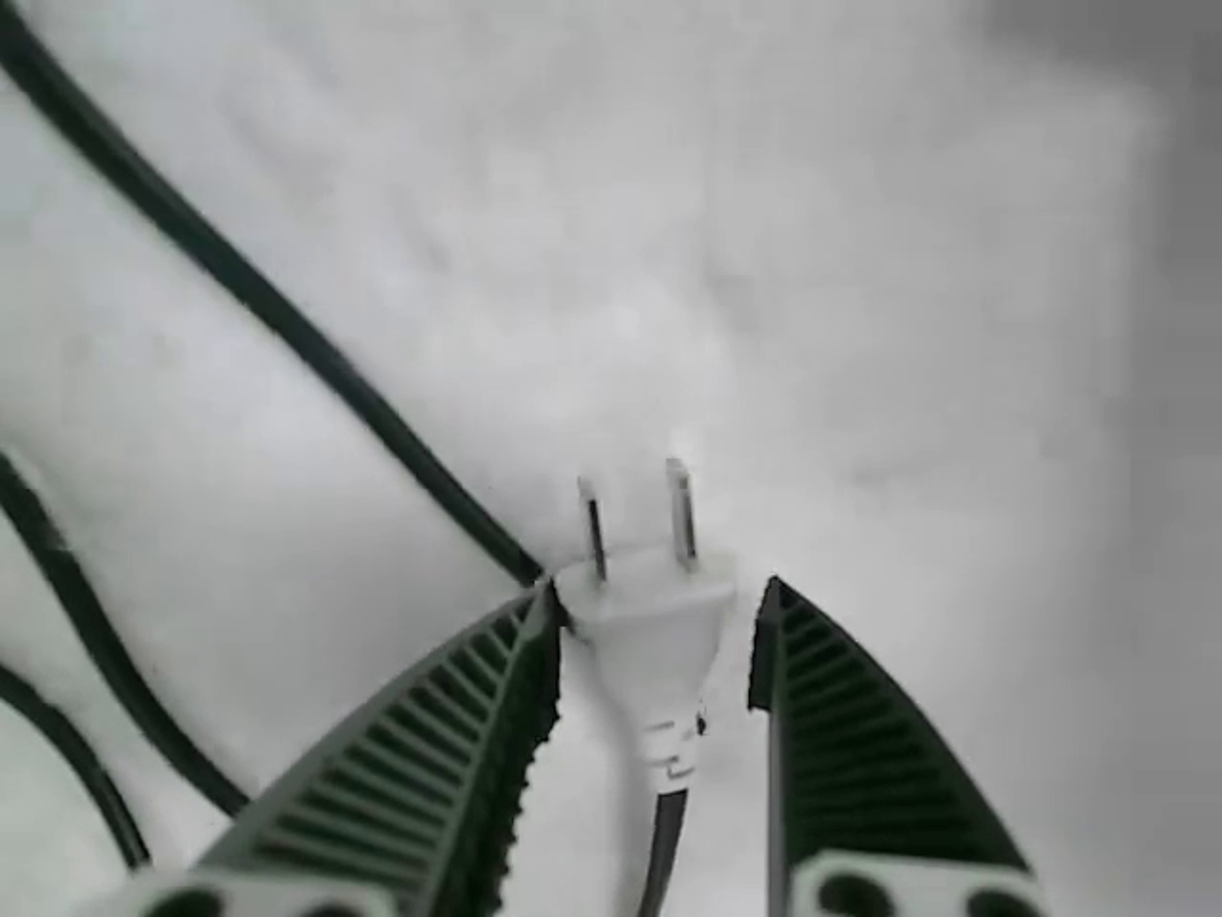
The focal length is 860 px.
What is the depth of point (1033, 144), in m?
0.097
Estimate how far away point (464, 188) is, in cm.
9.9
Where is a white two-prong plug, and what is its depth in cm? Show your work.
Pixel: (652, 606)
Endpoints: (593, 655), (734, 585)
Size in the image = √((734 - 593)² + (655 - 585)²) = 157 px
Real size ≈ 2.1 cm
Distance = focal length × real size / size in the image = 860 × 2.1 / 157 = 11.5 cm
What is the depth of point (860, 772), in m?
0.091
